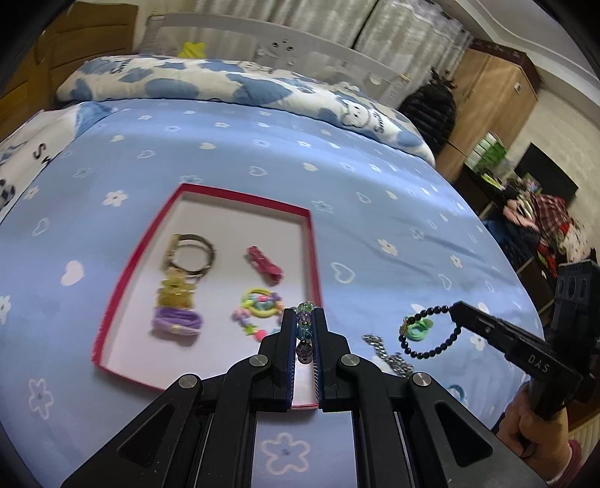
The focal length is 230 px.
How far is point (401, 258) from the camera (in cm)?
41.2
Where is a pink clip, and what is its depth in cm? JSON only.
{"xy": [259, 259], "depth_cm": 28.3}
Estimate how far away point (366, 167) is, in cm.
67.3
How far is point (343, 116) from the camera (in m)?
0.901
